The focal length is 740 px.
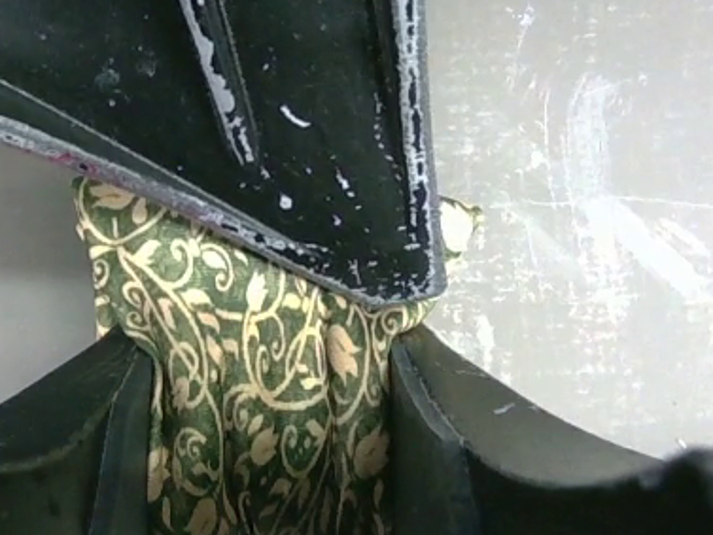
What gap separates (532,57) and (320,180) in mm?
79

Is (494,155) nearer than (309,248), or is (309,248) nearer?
(309,248)

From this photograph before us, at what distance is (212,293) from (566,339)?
0.087 meters

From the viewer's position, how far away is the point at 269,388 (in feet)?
0.339

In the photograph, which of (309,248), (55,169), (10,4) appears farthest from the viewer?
(55,169)

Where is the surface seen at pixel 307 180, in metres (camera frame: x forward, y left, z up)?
(0.095, 0.007, 0.011)

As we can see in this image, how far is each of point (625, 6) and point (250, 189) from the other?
0.102 meters

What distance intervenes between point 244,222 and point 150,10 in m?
0.031

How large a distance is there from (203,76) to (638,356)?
0.116 meters

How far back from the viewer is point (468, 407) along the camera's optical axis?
0.087 metres

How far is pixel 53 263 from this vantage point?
0.502 ft

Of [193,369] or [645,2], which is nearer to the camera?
[193,369]

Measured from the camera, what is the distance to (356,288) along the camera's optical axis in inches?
4.19

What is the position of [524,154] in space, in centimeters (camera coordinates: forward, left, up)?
(15.7, -3.5, 2.4)

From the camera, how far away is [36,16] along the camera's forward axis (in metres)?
0.075

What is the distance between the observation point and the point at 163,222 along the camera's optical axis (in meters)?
0.105

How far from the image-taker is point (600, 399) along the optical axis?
16.2 centimetres

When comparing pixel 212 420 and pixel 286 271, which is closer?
pixel 212 420

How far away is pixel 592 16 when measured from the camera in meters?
0.156

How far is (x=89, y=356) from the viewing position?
0.098 m

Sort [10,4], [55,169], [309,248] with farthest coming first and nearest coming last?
[55,169], [309,248], [10,4]

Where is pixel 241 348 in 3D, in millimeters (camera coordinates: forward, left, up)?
(102, 16, -11)

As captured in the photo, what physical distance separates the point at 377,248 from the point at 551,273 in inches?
2.62
